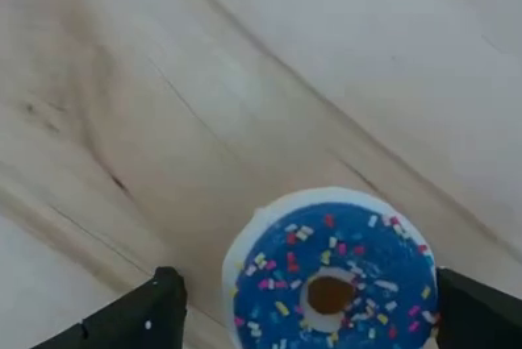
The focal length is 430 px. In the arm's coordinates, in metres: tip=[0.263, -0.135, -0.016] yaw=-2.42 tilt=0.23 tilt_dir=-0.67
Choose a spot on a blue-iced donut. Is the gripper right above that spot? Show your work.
Blue-iced donut: at (342, 239)
Going straight down, the gripper lands at: (309, 283)
Offset right in the image ≈ 0.005 m
Offset up in the image ≈ 0.015 m
Image right, in the arm's axes = (cos(yaw), sin(yaw)) = (cos(-2.42), sin(-2.42)) = (-0.751, -0.661)
Image up, in the arm's axes = (-sin(yaw), cos(yaw)) = (0.661, -0.751)
Move = offset right × image right + offset up × image up = 0.005 × (-0.751, -0.661) + 0.015 × (0.661, -0.751) = (0.006, -0.015) m
New position = tip + move = (0.263, -0.135) + (0.006, -0.015) = (0.269, -0.150) m
Distance to move = √(0.006² + (-0.015)²) = 0.016 m
Lined up (within 0.02 m)? 0.016 < 0.02, so yes
